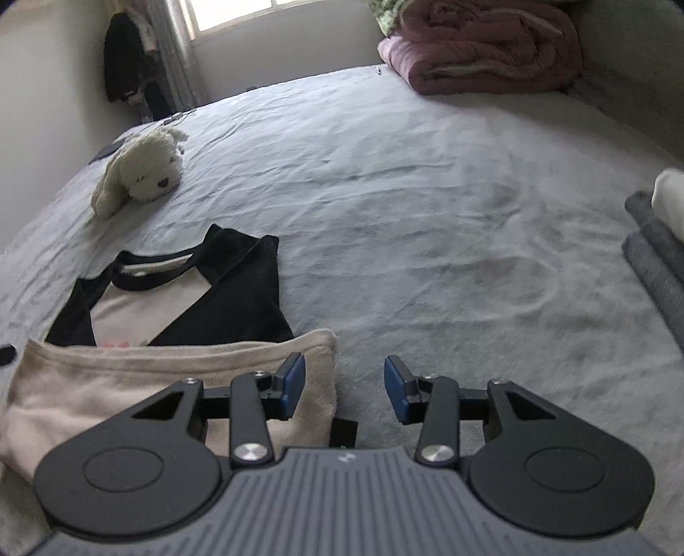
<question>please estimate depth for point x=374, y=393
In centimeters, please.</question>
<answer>about 18.4 cm</answer>
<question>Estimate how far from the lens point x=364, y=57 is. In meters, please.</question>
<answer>about 1.843 m</answer>
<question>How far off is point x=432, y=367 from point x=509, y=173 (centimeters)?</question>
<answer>about 27.5 cm</answer>
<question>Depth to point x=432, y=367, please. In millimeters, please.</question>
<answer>about 190 mm</answer>
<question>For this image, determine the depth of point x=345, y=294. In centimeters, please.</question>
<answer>about 25.0 cm</answer>
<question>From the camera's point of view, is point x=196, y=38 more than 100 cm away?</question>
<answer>yep</answer>
